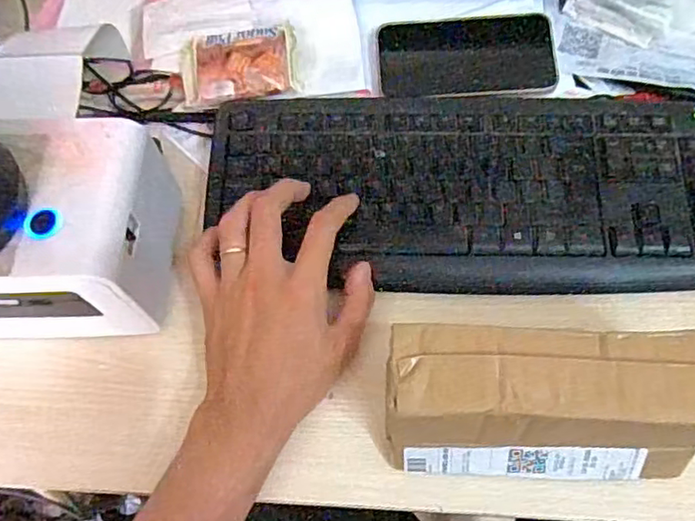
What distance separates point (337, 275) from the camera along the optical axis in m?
0.438

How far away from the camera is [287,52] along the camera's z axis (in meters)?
0.507

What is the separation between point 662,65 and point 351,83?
258 mm

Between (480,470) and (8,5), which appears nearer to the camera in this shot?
(480,470)

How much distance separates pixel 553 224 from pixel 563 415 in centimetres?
16.5

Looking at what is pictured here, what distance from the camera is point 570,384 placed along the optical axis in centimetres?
32.4

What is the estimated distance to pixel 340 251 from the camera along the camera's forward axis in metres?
0.441

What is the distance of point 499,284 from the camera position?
441mm

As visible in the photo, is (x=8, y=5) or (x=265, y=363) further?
(x=8, y=5)

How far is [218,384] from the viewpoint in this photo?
38.9cm

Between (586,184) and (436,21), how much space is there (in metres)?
0.194

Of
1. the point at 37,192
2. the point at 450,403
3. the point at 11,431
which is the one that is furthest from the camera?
the point at 11,431

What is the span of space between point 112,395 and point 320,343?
0.163 meters

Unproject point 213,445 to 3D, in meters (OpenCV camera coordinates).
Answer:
(-0.080, 0.111, 0.373)

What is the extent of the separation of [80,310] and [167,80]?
0.768 feet

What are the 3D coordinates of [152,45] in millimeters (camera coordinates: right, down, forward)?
(-169, -187, 538)

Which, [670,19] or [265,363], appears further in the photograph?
[670,19]

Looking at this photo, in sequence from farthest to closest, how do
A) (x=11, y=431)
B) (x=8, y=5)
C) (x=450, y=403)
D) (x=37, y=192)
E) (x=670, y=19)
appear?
(x=8, y=5), (x=670, y=19), (x=11, y=431), (x=37, y=192), (x=450, y=403)

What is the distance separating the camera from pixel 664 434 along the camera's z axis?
1.063 feet

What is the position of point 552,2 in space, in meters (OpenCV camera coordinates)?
(0.177, -0.223, 0.517)

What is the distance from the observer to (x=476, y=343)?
340 millimetres

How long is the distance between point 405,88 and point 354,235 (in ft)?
0.466

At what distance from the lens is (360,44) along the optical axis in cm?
51.8
